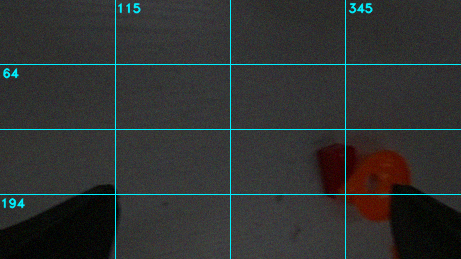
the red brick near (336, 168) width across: 0.8 in
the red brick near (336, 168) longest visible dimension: 1.3 in
